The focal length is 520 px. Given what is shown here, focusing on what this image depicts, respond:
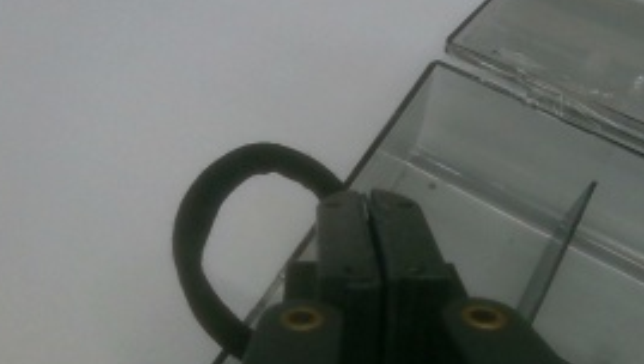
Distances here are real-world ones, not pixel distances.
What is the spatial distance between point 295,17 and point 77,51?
101 millimetres

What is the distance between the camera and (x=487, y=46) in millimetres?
193

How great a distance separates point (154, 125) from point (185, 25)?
58 millimetres

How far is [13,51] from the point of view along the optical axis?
239mm

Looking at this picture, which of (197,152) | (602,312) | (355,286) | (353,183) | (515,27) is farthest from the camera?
(515,27)

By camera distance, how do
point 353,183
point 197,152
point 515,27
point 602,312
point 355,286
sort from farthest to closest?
point 515,27 → point 197,152 → point 602,312 → point 353,183 → point 355,286

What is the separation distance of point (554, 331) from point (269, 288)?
9.5 cm

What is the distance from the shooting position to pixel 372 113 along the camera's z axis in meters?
0.215

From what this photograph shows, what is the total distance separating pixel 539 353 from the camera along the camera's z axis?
2.41 inches

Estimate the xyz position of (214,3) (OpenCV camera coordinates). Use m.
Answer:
(-0.051, -0.085, 0.250)

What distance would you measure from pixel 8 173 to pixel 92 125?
0.037 m

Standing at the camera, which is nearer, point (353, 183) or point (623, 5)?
point (353, 183)

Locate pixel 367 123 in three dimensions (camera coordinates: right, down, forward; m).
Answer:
(0.018, -0.024, 0.212)

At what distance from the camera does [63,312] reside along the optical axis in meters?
0.178

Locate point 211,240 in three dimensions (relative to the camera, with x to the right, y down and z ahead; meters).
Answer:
(-0.040, 0.021, 0.189)

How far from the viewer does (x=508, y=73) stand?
0.163m

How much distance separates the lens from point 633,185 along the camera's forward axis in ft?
0.548

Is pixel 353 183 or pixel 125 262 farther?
pixel 125 262

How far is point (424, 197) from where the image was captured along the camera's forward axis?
19.2 centimetres

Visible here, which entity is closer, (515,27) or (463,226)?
(463,226)

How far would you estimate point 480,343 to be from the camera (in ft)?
0.206

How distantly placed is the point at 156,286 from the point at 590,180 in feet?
0.502

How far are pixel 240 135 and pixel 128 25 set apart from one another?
86mm
